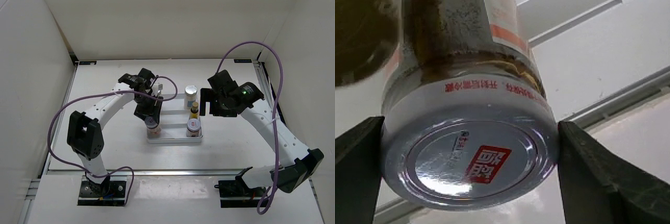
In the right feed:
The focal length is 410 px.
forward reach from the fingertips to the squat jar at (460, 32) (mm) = 21
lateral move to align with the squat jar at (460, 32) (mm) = left by 3
